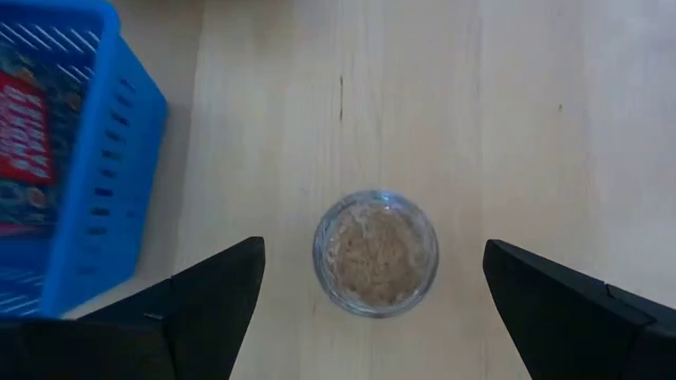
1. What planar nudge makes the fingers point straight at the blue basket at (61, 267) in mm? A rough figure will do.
left: 100 mm / down: 4 mm
